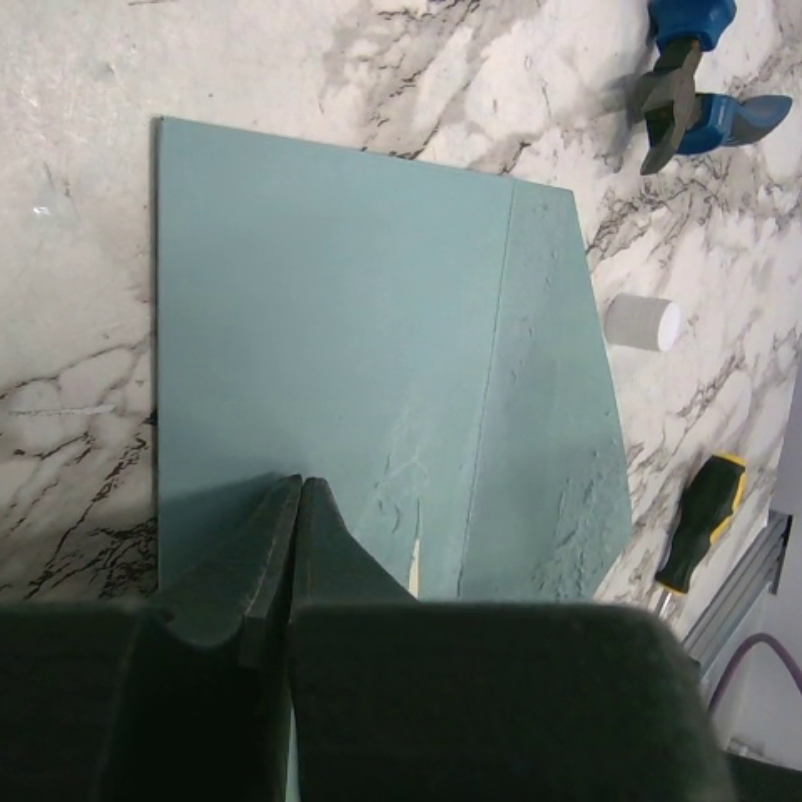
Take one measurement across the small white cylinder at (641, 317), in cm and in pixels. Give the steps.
Physical span ≈ 1.9 cm
Opposite edges: (637, 347), (645, 298)
Span in the image = sqrt((645 - 637)^2 + (347 - 298)^2) = 50 px
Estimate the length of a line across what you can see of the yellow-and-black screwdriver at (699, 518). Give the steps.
Physical span ≈ 8.4 cm
Opposite edges: (660, 584), (736, 456)
Span in the image = sqrt((736 - 660)^2 + (584 - 456)^2) = 149 px
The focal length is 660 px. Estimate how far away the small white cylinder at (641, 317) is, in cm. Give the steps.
Depth = focal length * physical span / span in the image = 660 * 1.9 / 50 = 25.1 cm
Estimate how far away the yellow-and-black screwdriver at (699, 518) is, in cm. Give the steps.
Depth = focal length * physical span / span in the image = 660 * 8.4 / 149 = 37.2 cm
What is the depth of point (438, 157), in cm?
16.3
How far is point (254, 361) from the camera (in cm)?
13.7
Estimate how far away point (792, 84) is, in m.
0.34
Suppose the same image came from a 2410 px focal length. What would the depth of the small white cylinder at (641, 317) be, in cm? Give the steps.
Depth = focal length * physical span / span in the image = 2410 * 1.9 / 50 = 91.6 cm
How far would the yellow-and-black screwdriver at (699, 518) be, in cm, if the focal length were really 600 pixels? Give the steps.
Depth = focal length * physical span / span in the image = 600 * 8.4 / 149 = 33.8 cm
